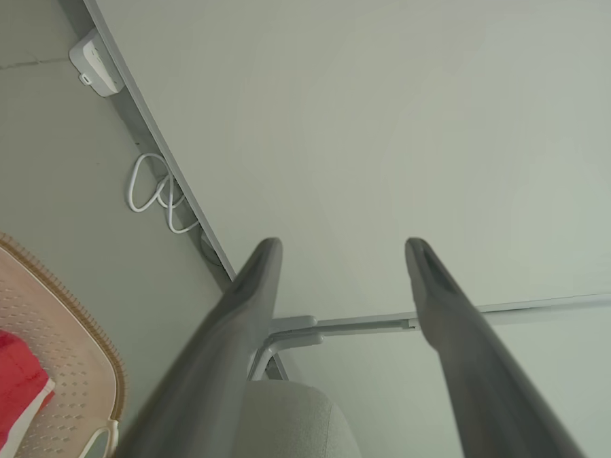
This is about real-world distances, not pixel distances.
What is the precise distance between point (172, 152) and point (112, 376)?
1.439ft

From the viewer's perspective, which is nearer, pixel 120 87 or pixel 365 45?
pixel 365 45

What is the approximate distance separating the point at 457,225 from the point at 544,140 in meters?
0.236

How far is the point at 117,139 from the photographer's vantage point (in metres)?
0.705

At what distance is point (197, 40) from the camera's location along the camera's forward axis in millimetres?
586

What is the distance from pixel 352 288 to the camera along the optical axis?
848 millimetres

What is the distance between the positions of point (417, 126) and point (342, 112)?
0.466 ft

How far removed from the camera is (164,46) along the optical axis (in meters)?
0.601

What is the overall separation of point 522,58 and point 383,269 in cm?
51.5

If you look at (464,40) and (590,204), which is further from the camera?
(590,204)

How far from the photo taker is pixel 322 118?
0.616 m

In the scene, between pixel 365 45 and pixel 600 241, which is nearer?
pixel 365 45

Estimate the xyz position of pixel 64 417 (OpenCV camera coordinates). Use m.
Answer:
(-0.297, 0.234, 0.443)

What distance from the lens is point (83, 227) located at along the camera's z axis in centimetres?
61.3

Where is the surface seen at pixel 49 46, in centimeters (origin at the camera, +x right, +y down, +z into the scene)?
(-42.6, -30.5, 58.9)

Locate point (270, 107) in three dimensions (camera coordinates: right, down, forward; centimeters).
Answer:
(-6.3, -22.6, 62.5)

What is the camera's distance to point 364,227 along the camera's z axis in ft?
2.407

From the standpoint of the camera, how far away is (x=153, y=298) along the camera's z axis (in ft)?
2.409

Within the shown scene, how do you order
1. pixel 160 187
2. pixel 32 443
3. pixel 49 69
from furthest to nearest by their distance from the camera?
pixel 160 187, pixel 49 69, pixel 32 443

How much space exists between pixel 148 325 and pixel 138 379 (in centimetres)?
10.0

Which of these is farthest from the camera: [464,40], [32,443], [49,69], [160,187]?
[160,187]

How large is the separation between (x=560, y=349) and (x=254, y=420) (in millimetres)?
776

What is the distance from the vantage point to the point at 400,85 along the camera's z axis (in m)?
0.555
